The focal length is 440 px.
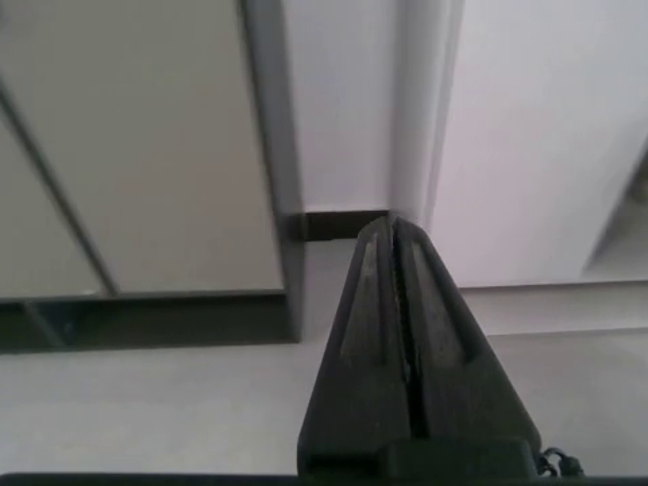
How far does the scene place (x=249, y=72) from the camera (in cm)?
43.7

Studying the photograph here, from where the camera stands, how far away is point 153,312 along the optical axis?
771 mm

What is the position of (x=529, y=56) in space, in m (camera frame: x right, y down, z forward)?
(0.205, -0.186, 0.422)

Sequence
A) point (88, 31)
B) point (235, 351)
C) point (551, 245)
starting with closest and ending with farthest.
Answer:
1. point (88, 31)
2. point (551, 245)
3. point (235, 351)

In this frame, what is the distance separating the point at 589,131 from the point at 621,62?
3.00 inches

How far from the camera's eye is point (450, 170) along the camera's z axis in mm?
508

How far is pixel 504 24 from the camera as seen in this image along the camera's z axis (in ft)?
1.327

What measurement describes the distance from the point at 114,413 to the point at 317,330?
33.4 centimetres

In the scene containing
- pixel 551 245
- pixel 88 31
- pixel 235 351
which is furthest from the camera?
pixel 235 351

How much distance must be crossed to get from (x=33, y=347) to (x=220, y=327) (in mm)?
303

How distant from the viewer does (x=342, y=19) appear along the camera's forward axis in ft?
2.164

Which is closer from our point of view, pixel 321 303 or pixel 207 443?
pixel 207 443

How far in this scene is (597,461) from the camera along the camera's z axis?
58.5cm

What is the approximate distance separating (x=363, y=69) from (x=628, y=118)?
0.393 meters

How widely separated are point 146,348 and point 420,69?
608 millimetres

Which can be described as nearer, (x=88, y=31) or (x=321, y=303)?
(x=88, y=31)

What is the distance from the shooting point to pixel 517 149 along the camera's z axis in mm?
489

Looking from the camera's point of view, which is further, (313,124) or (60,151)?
(313,124)

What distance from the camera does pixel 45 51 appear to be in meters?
0.433

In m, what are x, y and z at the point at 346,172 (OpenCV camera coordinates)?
(0.044, -0.134, 0.835)

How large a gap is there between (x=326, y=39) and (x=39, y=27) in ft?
1.265

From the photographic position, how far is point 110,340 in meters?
0.746

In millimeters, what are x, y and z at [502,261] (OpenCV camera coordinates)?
(256, 26, 608)
